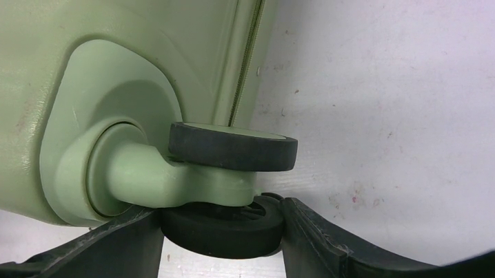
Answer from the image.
Is the separation between the caster wheel and the tool tip below 9 cm? Reply YES or NO.
=> YES
